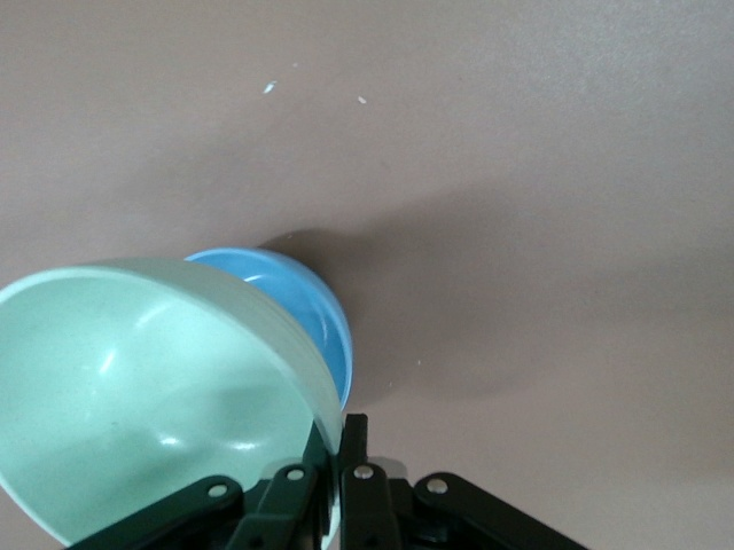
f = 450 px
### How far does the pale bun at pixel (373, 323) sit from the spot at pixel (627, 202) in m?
Not in the image

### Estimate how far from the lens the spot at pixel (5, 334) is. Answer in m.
0.142 m

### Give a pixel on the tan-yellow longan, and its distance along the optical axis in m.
Not in frame

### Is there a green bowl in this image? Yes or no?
Yes

